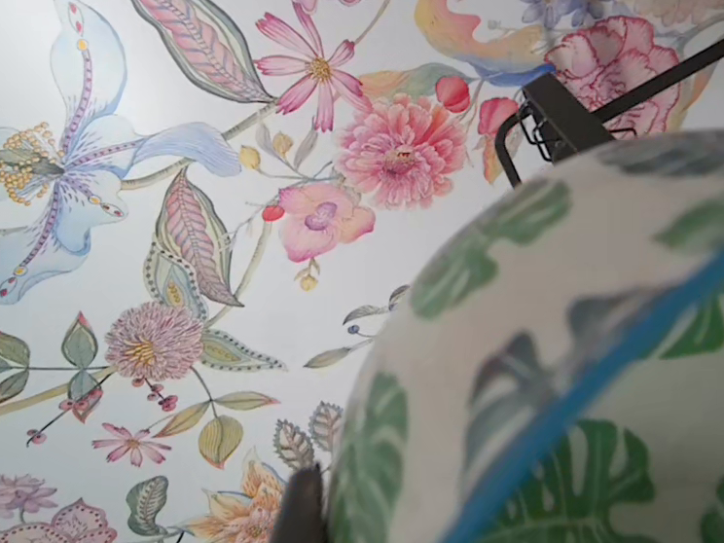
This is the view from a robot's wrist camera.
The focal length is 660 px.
[request] Tell me how much more distant point column 325, row 142 is than point column 216, row 24.
(1) 26.4 centimetres
(2) 15.6 centimetres
(3) 9.2 centimetres
(4) 44.6 centimetres
[reply] (3)
[request] What's the distance between point column 325, row 142 and point column 621, row 74?
(1) 56.2 centimetres
(2) 26.5 centimetres
[reply] (2)
[request] Do you think point column 621, row 74 or point column 227, row 462 is closer to the camera?
(1) point column 621, row 74
(2) point column 227, row 462
[reply] (1)
[request] Note to self: check how much farther point column 289, row 419 is from the camera than point column 640, row 477.
(1) 130.9 centimetres
(2) 61.4 centimetres
[reply] (2)
[request] What's the distance to point column 431, row 136 from the camera position?
(1) 55.5 centimetres
(2) 26.3 centimetres
(3) 117.1 centimetres
[reply] (1)
